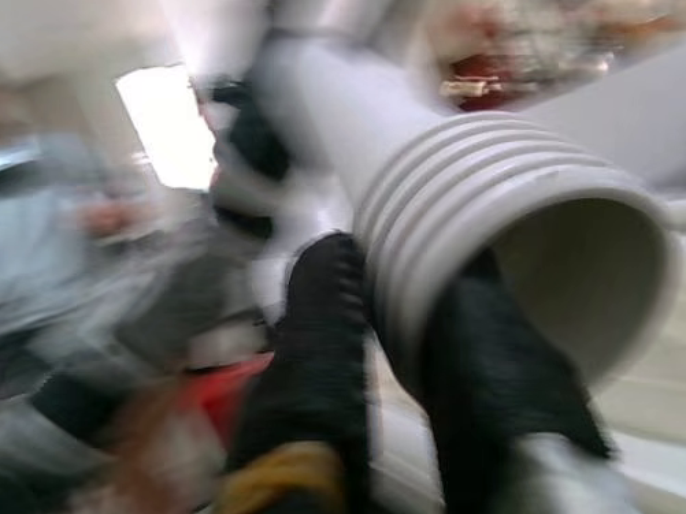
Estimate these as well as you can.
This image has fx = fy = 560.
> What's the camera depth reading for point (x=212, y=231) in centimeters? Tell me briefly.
About 28.8cm.
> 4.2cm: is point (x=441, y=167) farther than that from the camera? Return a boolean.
true
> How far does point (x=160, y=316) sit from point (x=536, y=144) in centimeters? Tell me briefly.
~26.1cm
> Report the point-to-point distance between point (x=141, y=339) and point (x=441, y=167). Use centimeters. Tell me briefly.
That's roughly 26.2cm.
